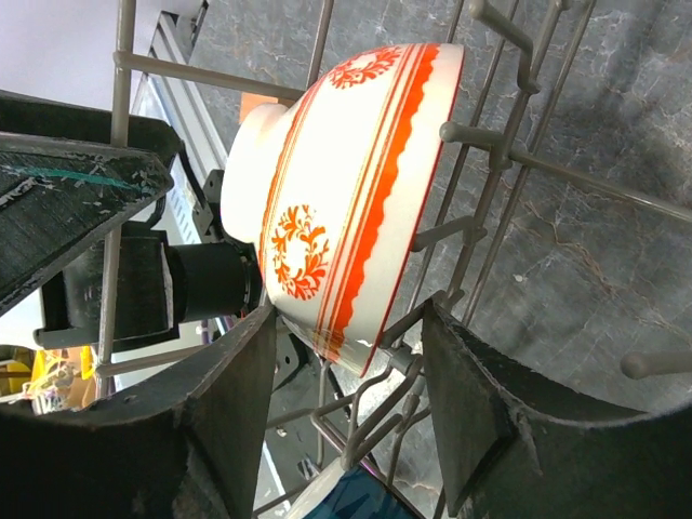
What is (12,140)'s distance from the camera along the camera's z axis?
128mm

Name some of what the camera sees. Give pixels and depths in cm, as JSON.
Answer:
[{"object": "red-floral bowl", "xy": [351, 195], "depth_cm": 11.3}]

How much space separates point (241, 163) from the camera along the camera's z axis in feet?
0.465

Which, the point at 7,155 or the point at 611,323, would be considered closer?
the point at 7,155

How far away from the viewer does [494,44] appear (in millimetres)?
225

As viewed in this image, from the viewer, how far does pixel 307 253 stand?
0.122 meters

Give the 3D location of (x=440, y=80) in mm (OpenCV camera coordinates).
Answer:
(23, -43, 111)

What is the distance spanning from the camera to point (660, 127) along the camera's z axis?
17.7 centimetres

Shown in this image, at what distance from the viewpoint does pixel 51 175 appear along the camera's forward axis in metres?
0.135

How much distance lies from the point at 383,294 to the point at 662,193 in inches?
5.28

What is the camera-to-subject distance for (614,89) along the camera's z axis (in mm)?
187

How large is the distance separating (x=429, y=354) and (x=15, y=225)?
12.4 centimetres

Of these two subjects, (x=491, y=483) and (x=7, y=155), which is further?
(x=7, y=155)

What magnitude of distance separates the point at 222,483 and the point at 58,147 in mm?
104

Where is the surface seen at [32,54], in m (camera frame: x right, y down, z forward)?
(-0.326, -0.213, 0.488)

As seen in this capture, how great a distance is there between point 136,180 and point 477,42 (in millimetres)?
177

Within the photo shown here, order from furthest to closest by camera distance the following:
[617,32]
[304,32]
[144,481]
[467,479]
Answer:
[304,32], [617,32], [467,479], [144,481]

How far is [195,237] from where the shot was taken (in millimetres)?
470
